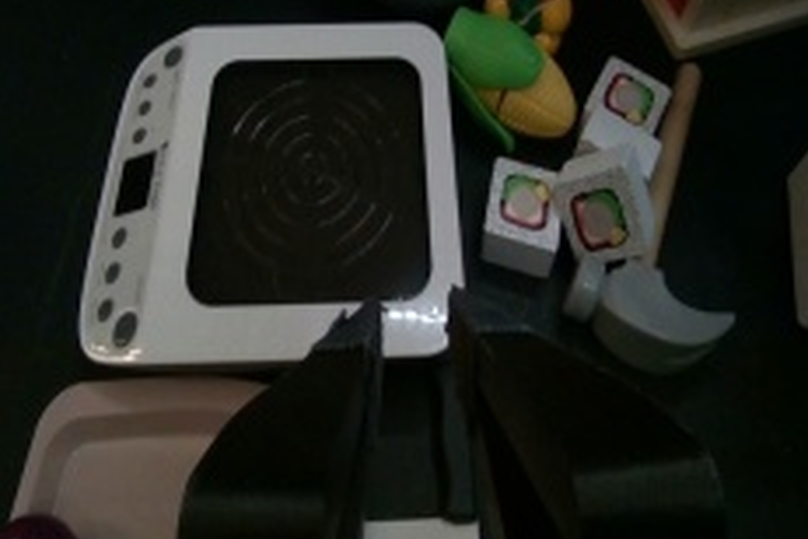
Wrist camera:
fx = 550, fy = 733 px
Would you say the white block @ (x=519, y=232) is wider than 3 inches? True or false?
false
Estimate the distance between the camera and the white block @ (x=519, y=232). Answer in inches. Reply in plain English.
The depth is 10.5 inches.
